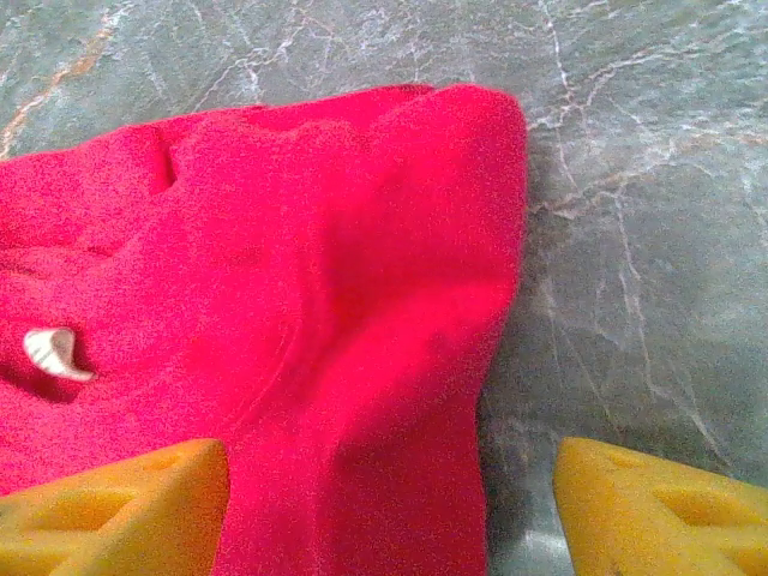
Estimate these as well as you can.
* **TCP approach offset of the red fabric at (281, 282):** 1.3 inches.
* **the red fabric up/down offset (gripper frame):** Up by 0.9 inches.
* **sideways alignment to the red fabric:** Left by 1.0 inches.
